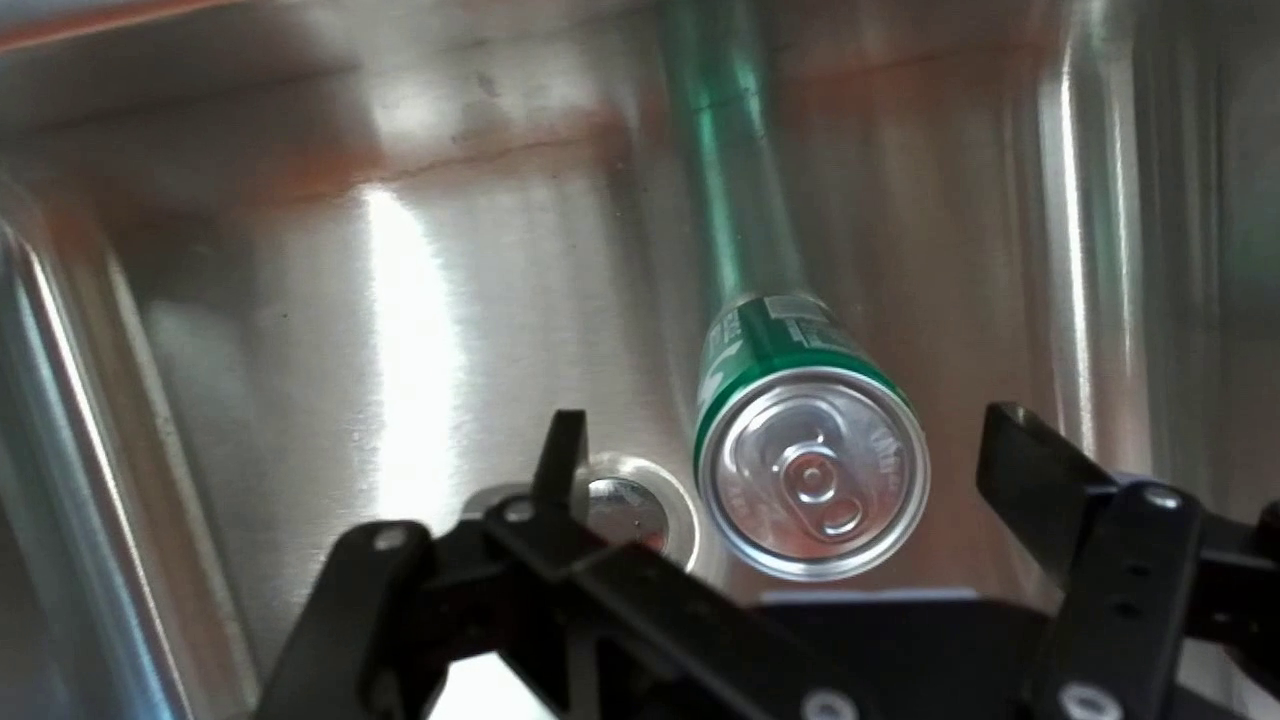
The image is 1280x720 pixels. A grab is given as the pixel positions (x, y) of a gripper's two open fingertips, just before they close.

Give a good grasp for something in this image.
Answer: [[667, 437], [957, 424]]

